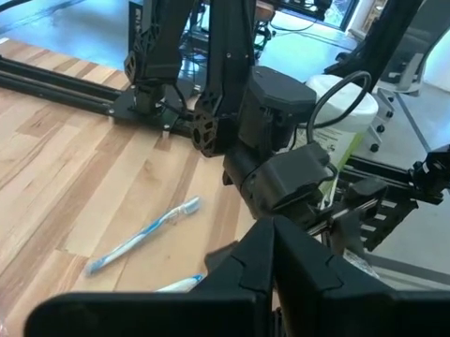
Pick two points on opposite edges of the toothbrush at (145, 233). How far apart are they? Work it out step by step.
Physical size ≈ 18.1 cm
Endpoints: (85, 270), (200, 200)
Size in pixels = √((200 - 85)² + (270 - 200)²) = 135 px
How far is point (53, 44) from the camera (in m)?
2.372
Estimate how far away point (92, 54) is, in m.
2.407
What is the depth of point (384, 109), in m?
2.954
